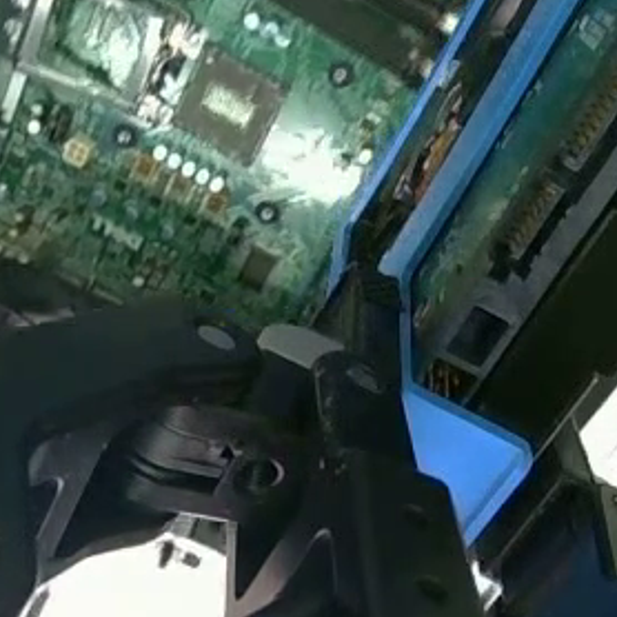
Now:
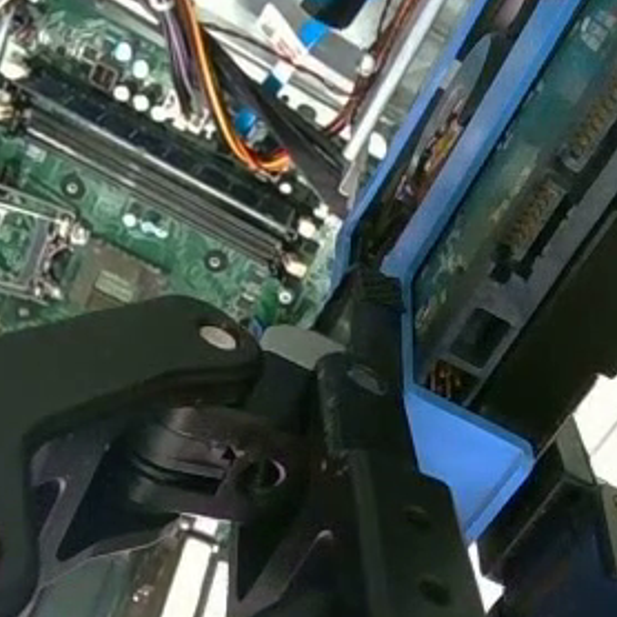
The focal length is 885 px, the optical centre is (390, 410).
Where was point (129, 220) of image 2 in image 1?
[251, 21]
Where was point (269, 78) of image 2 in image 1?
out of view
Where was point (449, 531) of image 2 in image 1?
on the gripper
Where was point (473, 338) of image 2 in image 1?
moved
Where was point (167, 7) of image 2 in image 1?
out of view
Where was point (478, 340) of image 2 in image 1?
moved
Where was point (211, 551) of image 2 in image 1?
hidden
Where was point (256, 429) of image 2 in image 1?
on the gripper
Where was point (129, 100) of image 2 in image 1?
out of view
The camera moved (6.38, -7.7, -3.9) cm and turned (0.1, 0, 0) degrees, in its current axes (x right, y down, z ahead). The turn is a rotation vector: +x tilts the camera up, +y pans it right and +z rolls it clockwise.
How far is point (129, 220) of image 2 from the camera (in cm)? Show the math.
In image 1: (251, 21)
Lens distortion: small
Without the rotation = (251, 21) rotated by (-0.1, 0, 0) degrees = (251, 23)
Shift in y = 23 - 220 = -197 px
Pixels from centre = 23 - 410 = -387 px
Depth = (focal length · move down - pixels from centre · move ahead) / shift = (885 · (-7.7) - (-387) · (-3.9)) / (-197) = (-6814.5 - 1509.3) / (-197) = -8323.8 / (-197) = 42.3 cm
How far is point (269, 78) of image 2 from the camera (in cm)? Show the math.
In image 1: out of view, so can't triangulate
Estimated depth ≈ 35.1 cm
